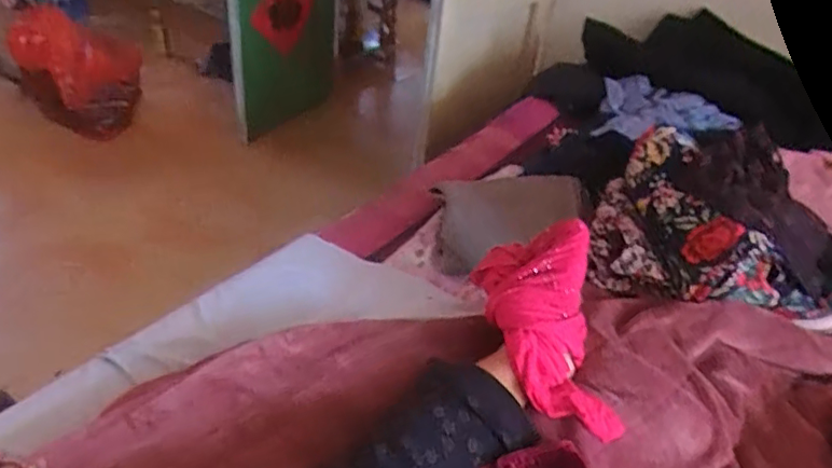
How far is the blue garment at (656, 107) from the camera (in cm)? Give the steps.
Edge pixels: (589, 133), (738, 119)
Physical size ~ 33.9 cm
Size in the image = sqrt((738 - 589)**2 + (133 - 119)**2) = 150 px
Focal length ~ 620 px
Distance = focal length * physical size / size in the image = 620 * 33.9 / 150 = 140.1 cm
